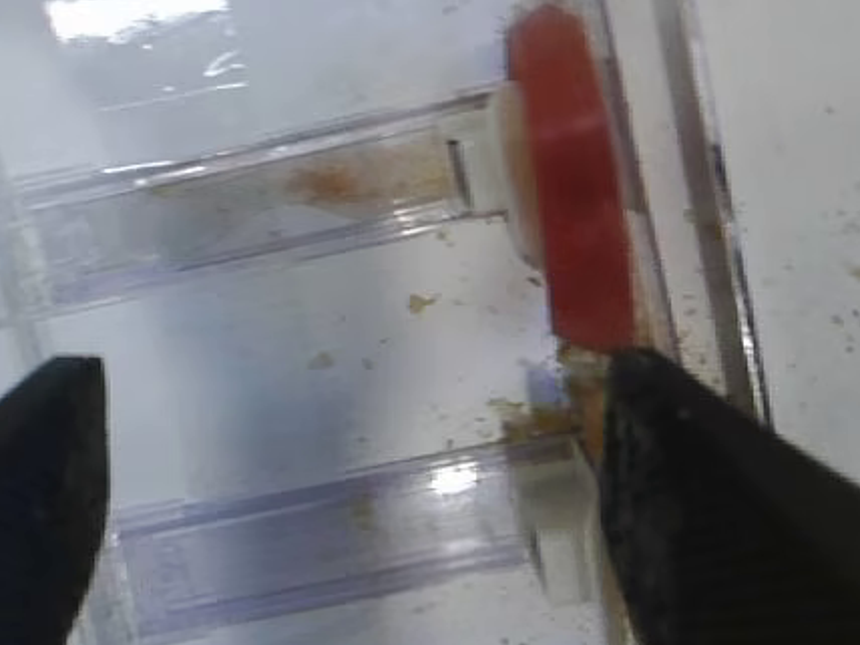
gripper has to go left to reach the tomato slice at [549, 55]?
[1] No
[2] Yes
[1]
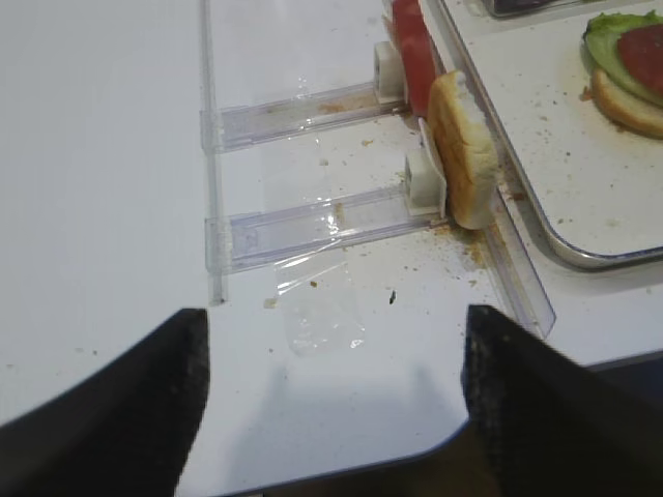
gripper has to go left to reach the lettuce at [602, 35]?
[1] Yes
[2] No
[2]
